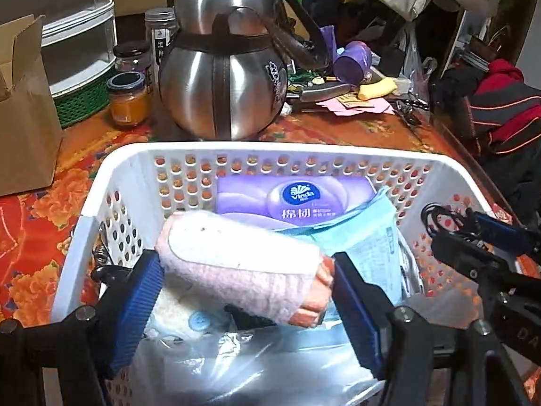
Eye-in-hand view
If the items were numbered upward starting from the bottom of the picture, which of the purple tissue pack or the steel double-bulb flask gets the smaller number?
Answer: the purple tissue pack
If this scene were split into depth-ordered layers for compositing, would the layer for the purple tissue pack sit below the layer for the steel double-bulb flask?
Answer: no
